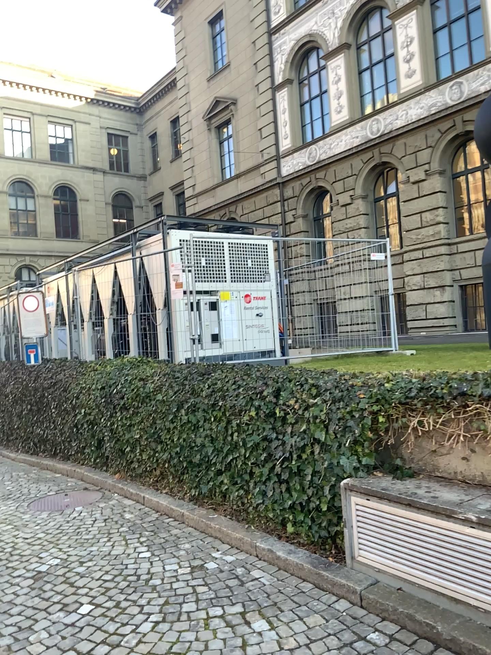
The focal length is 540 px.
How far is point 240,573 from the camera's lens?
3.47 meters

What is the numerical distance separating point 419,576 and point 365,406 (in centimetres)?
101

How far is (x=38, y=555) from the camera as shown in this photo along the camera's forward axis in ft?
13.1

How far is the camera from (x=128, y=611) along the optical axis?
10.3 feet

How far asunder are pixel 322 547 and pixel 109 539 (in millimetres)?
1675

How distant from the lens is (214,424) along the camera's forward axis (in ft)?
15.4

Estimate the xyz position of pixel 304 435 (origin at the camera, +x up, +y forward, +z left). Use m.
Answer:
(-0.81, 3.82, -0.42)

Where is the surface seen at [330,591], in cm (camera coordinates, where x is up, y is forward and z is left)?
(-156, 313, -49)

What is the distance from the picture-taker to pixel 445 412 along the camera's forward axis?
314 centimetres

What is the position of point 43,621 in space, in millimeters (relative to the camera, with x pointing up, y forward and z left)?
(-1725, 3107, 1150)

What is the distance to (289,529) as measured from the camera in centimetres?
379

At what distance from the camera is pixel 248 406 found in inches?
173

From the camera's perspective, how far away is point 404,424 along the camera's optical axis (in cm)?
337

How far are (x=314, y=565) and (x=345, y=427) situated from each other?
0.88 m

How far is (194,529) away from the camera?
13.8 ft
